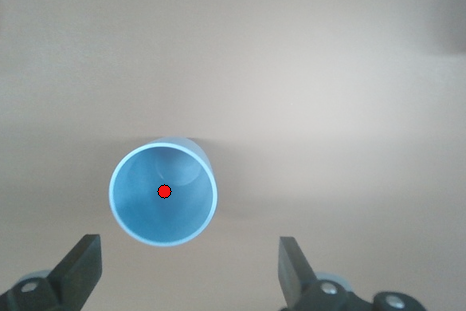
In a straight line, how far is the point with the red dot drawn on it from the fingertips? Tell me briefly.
My estimate: 156 mm.

